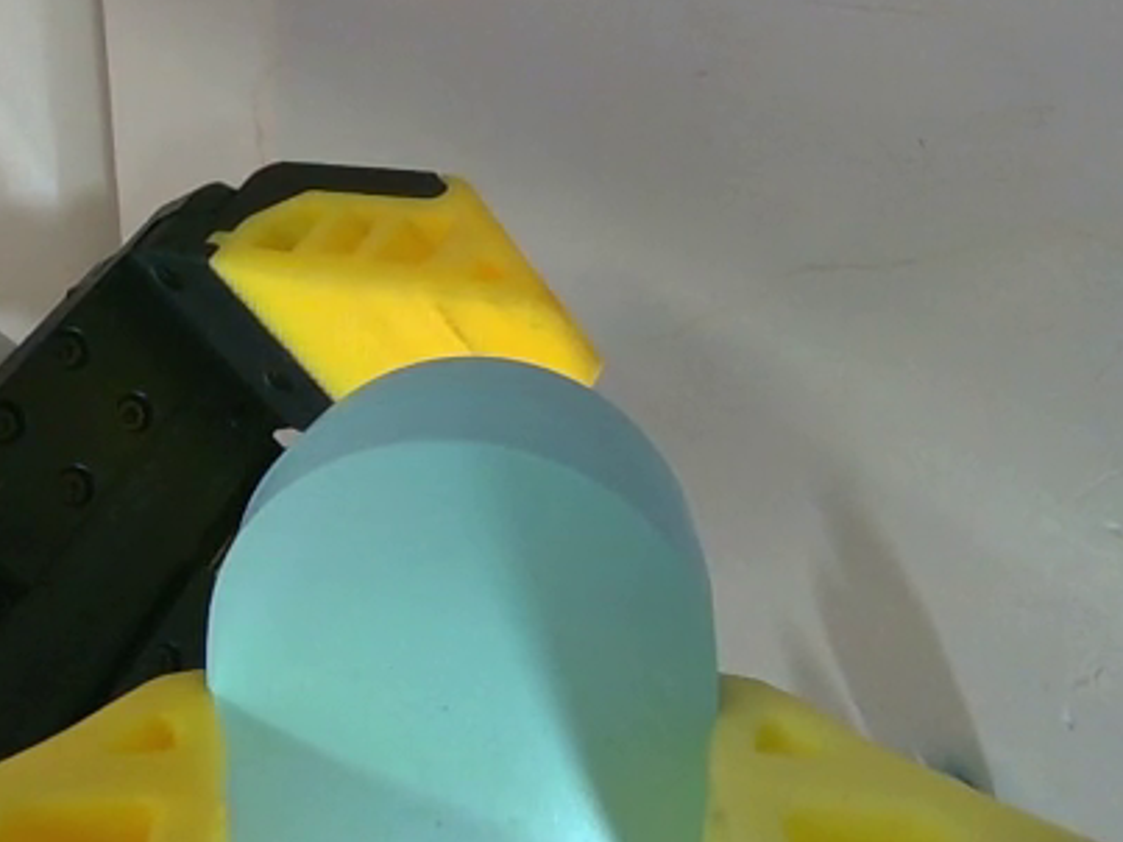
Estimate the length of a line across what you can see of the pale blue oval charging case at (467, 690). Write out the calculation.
True size ~ 3.8 cm
Endpoints: (210, 690), (717, 690)
Size in the image = 717 - 210 = 507 px
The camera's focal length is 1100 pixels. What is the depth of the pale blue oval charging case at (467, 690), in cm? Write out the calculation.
Distance = focal length * true size / size in the image = 1100 * 3.8 / 507 = 8.2 cm
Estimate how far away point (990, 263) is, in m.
0.177
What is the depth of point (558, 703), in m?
0.078
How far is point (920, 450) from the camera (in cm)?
19.6
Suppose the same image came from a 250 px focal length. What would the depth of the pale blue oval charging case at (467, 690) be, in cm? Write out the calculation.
Distance = focal length * true size / size in the image = 250 * 3.8 / 507 = 1.9 cm
